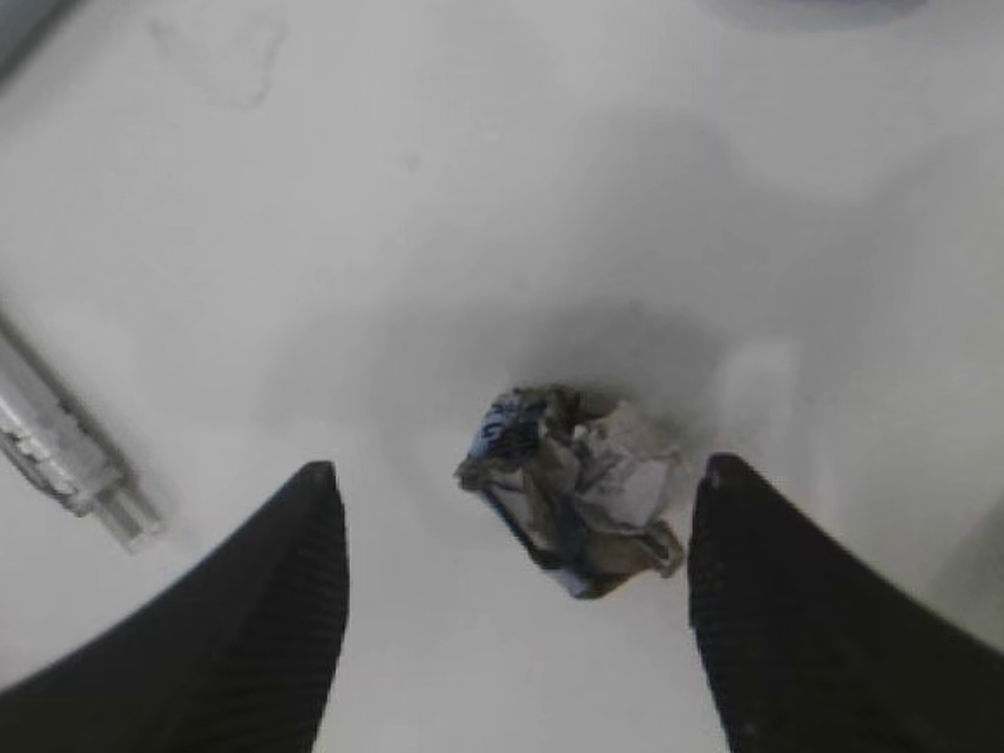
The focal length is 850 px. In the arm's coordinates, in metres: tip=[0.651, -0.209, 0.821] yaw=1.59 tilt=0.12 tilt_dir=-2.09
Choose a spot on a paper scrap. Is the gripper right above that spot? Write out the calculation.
Paper scrap: at (575, 483)
Where the gripper would land: (518, 455)
Error right in the picture ≈ 0.009 m
Error up in the picture ≈ -0.004 m
Picture right, in the arm's axes = (cos(yaw), sin(yaw)) = (cos(1.59), sin(1.59)) = (-0.019, 1.000)
Picture up, in the arm's axes = (-sin(yaw), cos(yaw)) = (-1.000, -0.019)
Move = error right × picture right + error up × picture up = 0.009 × (-0.019, 1.000) + (-0.004) × (-1.000, -0.019) = (0.004, 0.009) m
Target = tip + move = (0.651, -0.209) + (0.004, 0.009) = (0.655, -0.200) m
Distance to move = √(0.004² + 0.009²) = 0.010 m
Lined up (within 0.02 m)? 0.010 < 0.02, so yes
